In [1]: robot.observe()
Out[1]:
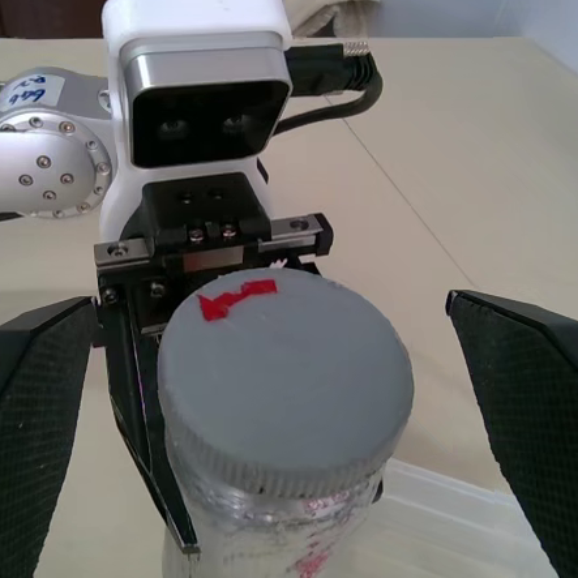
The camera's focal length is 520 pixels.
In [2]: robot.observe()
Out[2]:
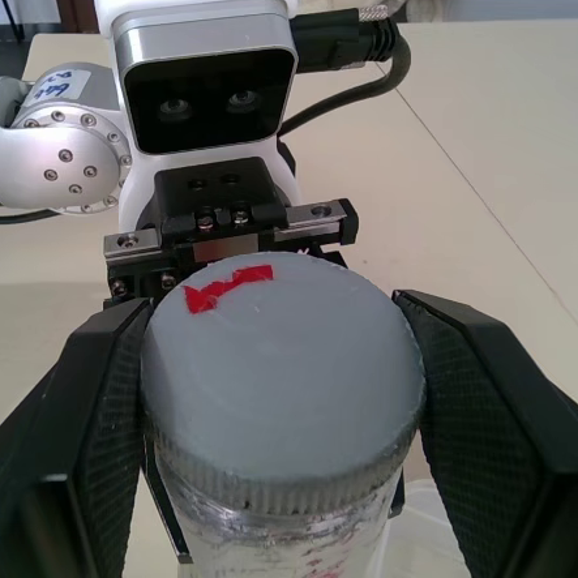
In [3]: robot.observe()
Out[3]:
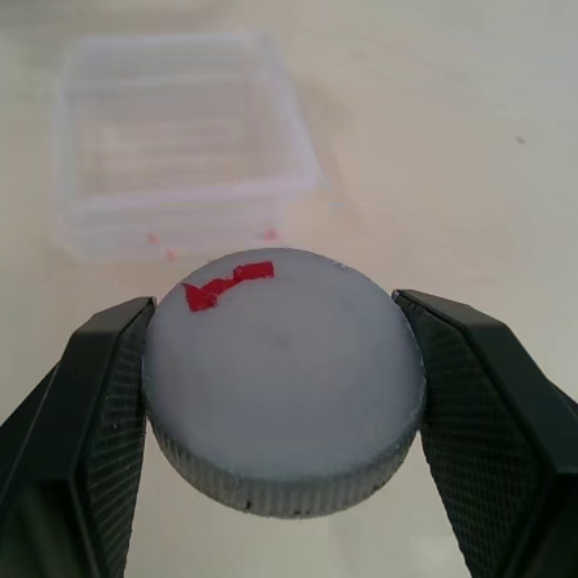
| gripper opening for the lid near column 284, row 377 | 4.6 centimetres |
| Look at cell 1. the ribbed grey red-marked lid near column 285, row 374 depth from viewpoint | 8.8 centimetres |
